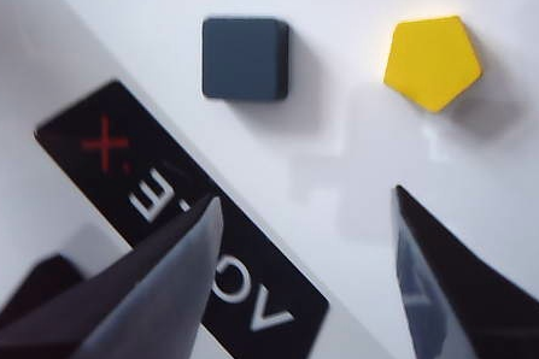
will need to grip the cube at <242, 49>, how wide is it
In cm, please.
3.4cm

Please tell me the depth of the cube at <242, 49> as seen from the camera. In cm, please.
21.5cm

